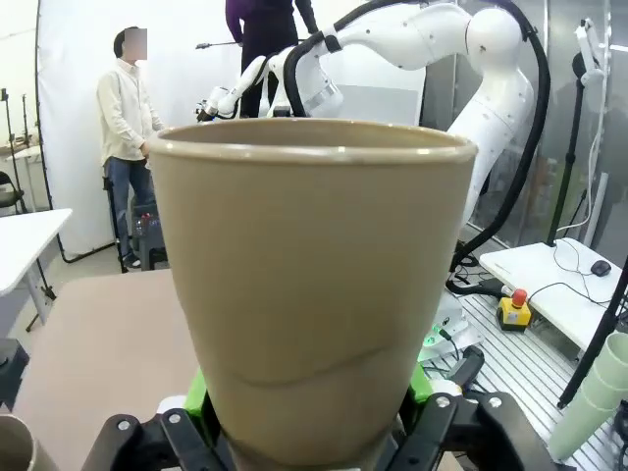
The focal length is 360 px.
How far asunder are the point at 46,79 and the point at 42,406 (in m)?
2.424

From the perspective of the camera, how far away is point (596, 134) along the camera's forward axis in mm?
1976

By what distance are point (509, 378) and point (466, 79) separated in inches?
133.93

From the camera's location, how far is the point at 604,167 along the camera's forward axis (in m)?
1.926

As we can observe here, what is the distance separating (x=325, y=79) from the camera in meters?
0.685

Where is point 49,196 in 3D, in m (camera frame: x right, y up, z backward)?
(-1.941, 0.316, -2.117)

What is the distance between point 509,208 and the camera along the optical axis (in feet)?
1.897

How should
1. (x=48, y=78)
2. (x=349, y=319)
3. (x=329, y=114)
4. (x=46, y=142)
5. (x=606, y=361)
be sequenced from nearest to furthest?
1. (x=349, y=319)
2. (x=606, y=361)
3. (x=329, y=114)
4. (x=48, y=78)
5. (x=46, y=142)

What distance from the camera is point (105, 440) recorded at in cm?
7.5

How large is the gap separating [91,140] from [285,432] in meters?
2.763

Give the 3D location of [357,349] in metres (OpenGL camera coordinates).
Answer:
(0.009, -0.023, -0.070)

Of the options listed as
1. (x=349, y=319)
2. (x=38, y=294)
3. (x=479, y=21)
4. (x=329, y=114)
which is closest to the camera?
(x=349, y=319)

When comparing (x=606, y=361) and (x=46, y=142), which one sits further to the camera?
(x=46, y=142)

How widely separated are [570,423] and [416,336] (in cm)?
61.1

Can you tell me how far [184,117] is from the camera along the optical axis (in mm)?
2645

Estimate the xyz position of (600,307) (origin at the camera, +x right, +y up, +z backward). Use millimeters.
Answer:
(822, -195, -763)

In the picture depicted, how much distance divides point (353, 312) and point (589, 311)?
104.0cm

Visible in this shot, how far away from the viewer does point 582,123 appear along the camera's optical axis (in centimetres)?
208.4

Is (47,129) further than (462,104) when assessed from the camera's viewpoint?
No

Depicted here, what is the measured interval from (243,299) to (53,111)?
8.982 feet

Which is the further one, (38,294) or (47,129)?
(47,129)

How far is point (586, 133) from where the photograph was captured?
2.070 metres

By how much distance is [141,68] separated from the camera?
2273mm
